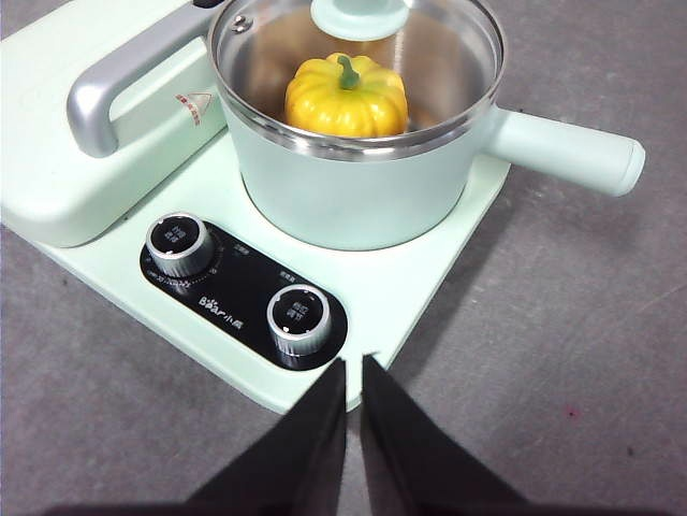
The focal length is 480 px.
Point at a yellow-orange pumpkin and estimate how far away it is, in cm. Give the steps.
Position in the image: (346, 97)
Edges: (286, 95), (405, 95)
Size in the image = 405 - 286 = 119 px
True size ~ 7.4 cm
Distance from the camera = focal length * true size / size in the image = 480 * 7.4 / 119 = 29.8 cm
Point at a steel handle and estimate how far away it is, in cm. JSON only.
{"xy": [119, 86], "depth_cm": 27.1}
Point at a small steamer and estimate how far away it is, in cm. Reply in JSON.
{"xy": [365, 183], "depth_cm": 24.1}
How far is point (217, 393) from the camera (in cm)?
30.2
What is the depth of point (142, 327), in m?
0.33
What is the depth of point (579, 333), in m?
0.33
